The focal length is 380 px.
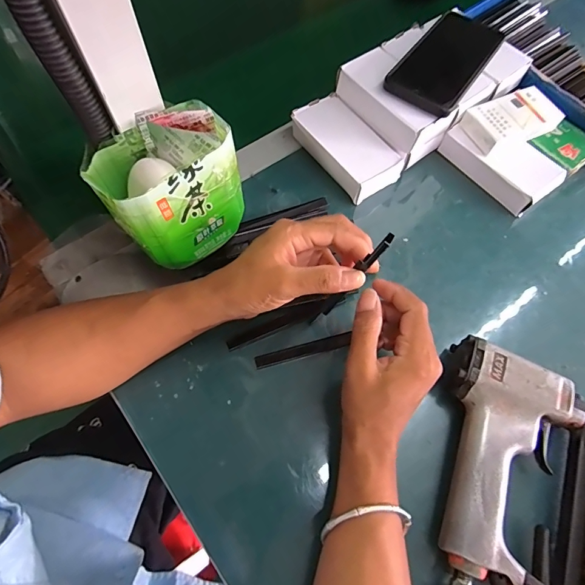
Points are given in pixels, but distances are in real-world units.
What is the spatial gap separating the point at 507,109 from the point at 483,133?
41mm

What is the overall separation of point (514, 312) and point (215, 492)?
1.059 feet

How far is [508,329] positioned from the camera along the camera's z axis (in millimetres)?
374

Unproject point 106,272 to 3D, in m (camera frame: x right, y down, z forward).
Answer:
(-0.187, -0.020, 0.387)

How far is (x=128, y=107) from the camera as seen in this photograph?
0.28 m

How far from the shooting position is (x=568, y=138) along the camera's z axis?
0.44 metres

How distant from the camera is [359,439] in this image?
0.27 metres

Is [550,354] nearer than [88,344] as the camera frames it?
No

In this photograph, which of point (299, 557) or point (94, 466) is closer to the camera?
point (299, 557)

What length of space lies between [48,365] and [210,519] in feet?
0.56

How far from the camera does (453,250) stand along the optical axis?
40.9 cm

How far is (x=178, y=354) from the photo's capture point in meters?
0.35

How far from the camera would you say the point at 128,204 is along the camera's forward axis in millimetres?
266

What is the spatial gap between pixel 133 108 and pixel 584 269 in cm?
45.4

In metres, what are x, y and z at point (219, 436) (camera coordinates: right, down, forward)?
(-0.061, 0.121, 0.322)

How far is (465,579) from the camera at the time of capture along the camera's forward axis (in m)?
0.27

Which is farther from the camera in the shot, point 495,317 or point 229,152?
point 495,317

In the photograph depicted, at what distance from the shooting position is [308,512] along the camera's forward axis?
29.8 cm

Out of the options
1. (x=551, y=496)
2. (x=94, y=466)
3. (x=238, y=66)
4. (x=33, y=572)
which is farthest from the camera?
(x=238, y=66)

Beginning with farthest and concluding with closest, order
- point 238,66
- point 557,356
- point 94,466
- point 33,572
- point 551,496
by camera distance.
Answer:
point 238,66 → point 94,466 → point 557,356 → point 551,496 → point 33,572

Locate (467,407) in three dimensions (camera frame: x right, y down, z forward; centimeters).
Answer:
(14.3, 9.4, 31.3)

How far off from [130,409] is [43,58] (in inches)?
10.32

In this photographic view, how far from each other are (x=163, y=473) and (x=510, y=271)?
381 millimetres
